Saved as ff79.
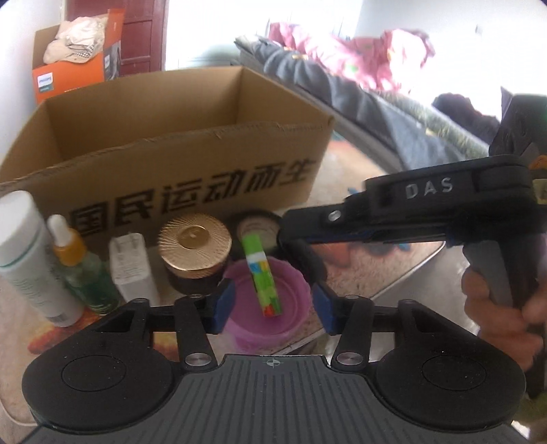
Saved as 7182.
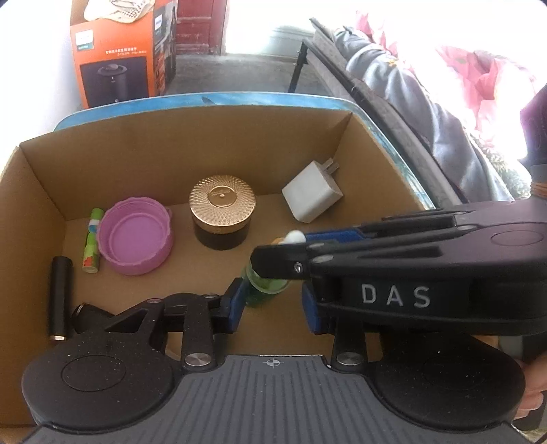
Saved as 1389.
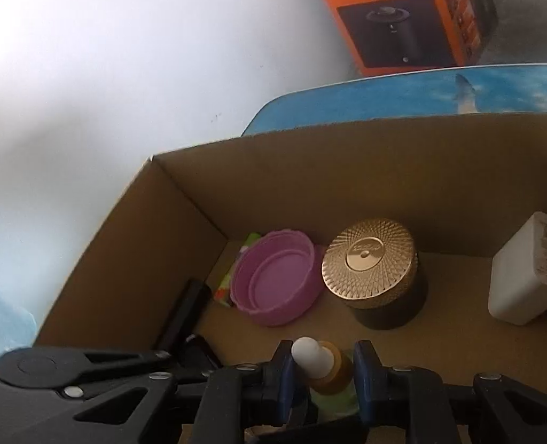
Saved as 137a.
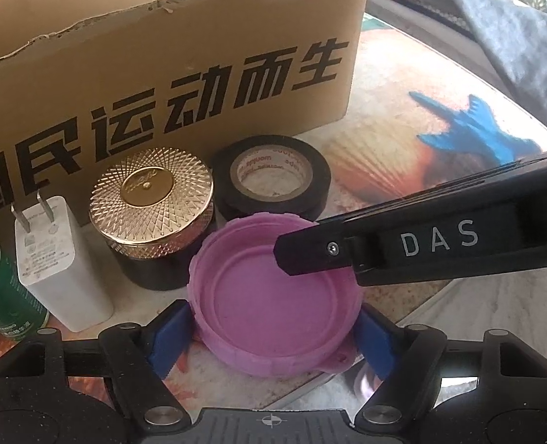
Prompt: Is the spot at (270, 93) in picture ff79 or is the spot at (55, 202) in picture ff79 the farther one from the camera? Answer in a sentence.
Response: The spot at (270, 93) in picture ff79 is the more distant one.

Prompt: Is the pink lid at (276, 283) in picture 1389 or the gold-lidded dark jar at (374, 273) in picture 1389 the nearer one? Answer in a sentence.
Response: The gold-lidded dark jar is closer to the camera.

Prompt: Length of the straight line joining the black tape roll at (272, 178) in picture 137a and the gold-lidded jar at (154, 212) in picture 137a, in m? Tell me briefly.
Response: About 0.08 meters, straight-line.

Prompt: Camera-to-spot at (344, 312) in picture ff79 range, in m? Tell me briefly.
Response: 0.09 meters or so.

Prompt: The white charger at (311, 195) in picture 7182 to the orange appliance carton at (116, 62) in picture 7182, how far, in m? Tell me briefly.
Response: 1.13 meters or so.

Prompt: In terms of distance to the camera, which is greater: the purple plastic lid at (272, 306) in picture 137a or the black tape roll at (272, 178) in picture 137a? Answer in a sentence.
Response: The black tape roll is the farther one.

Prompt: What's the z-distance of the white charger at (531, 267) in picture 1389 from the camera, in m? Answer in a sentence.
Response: The white charger at (531, 267) in picture 1389 sits about 0.16 meters away.

